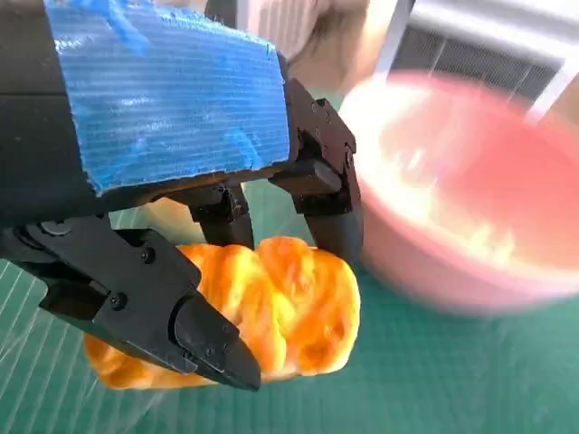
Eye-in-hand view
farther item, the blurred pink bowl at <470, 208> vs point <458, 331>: the blurred pink bowl at <470, 208>
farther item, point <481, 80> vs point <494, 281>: point <481, 80>
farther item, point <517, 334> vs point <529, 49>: point <529, 49>
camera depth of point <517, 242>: 27.3 cm
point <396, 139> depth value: 31.4 cm
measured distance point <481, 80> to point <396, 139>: 110.7 cm
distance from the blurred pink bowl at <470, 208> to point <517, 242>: 5.4 cm
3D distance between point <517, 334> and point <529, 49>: 100.5 cm
